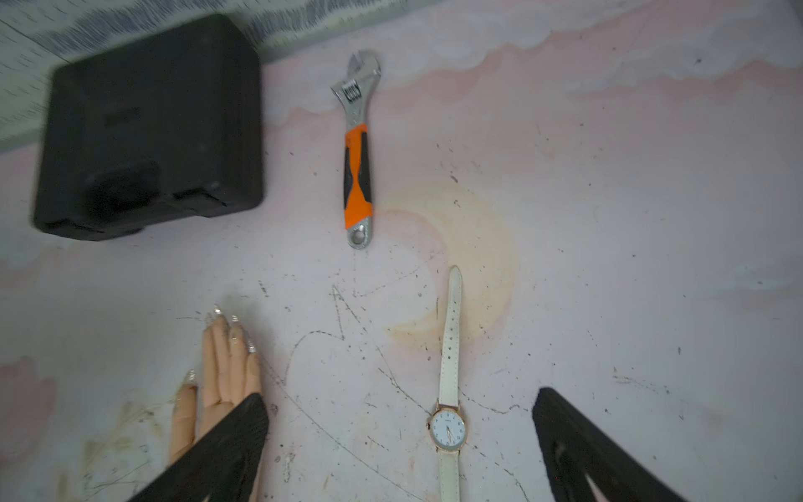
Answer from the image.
Question: The watch: how far in front of the fingers, along the direction the hand points in mm? Just the number.
Answer: 89

Question: The slim white strap at <450, 351>: how far in front of the fingers, along the direction the hand points in mm? Just the number.
Answer: 123

Question: The black tool case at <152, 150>: how far in front of the fingers, along the direction the hand points in mm? Just the number.
Answer: 217

